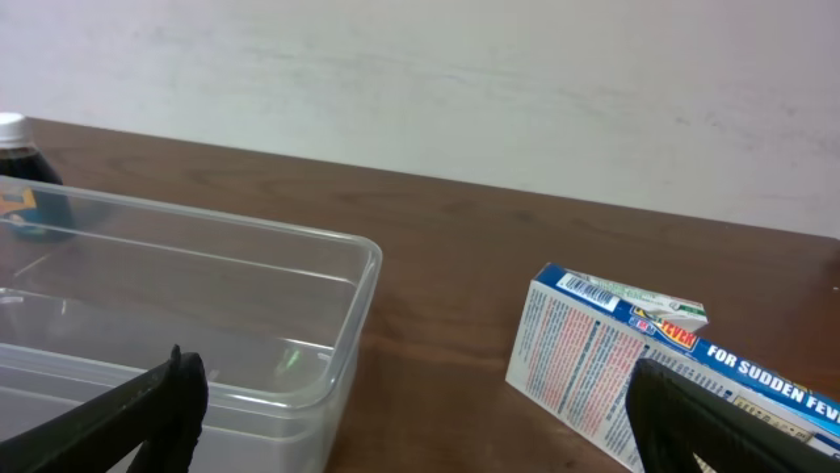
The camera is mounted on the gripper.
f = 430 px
Can you tell me the distance from the gripper's fingers to the blue patch packet (cm)? Answer: about 18.5 centimeters
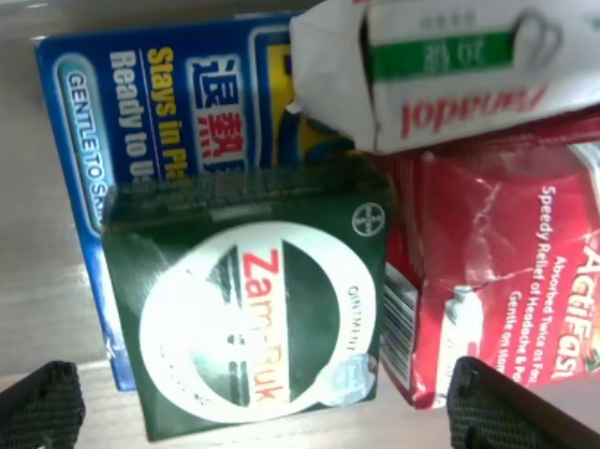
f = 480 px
Can you tell me the distance from the gripper's fingers to the blue patch packet at (169,96) (cm)? Answer: about 6.7 centimeters
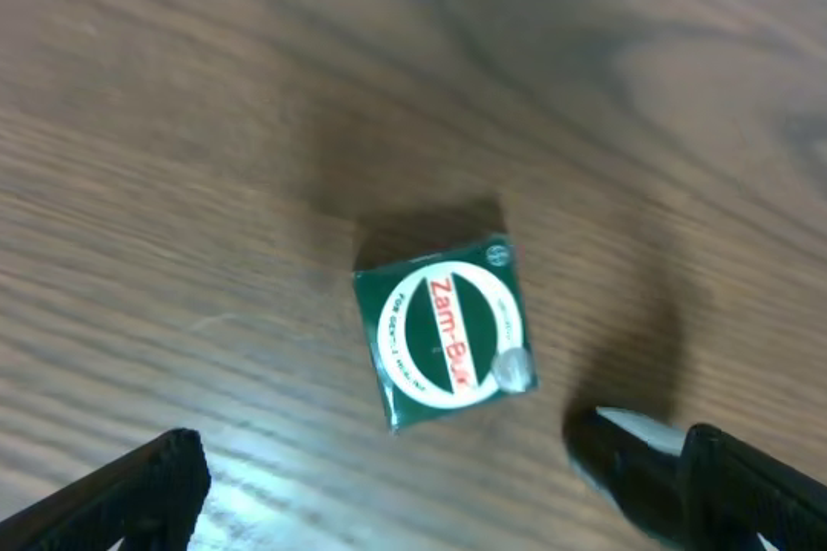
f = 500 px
Can you tell me the distance from the gripper's fingers to the dark green Zam-Buk ointment box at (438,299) (cm)? Answer: about 9.8 centimeters
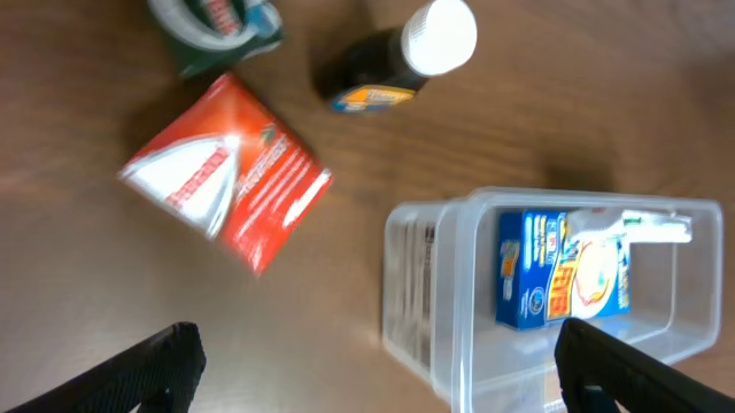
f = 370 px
Can you tell me the distance from the gripper's fingers to the blue patch packet at (563,281) (cm)? Answer: about 29.7 centimeters
